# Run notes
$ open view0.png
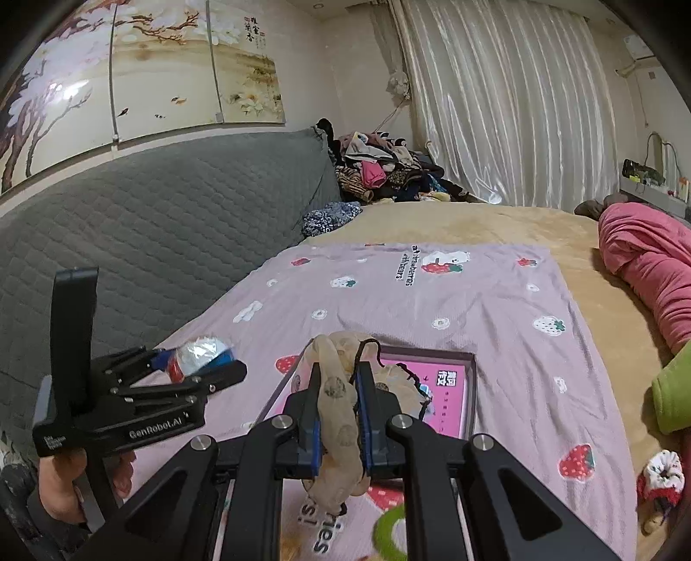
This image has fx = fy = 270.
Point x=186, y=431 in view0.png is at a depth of 4.9 in.
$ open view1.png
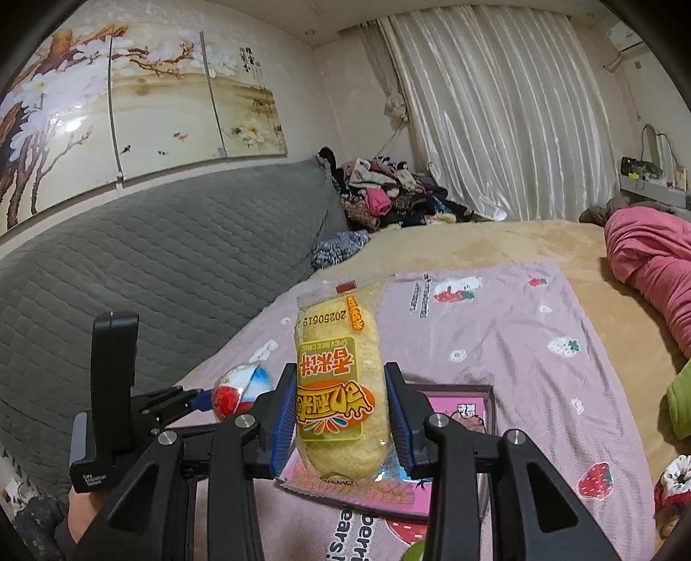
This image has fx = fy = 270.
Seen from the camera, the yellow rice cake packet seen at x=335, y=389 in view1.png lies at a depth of 3.9 in.
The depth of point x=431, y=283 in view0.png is 25.1 in.
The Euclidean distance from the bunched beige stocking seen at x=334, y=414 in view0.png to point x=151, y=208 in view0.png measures 34.1 in.
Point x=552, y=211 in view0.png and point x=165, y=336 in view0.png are 72.1 in apart.
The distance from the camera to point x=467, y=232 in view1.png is 48.6 in.
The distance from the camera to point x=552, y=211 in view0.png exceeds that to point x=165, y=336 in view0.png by 15.5 in.
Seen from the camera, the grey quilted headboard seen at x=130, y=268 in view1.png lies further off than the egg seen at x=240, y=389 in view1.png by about 15.4 in.
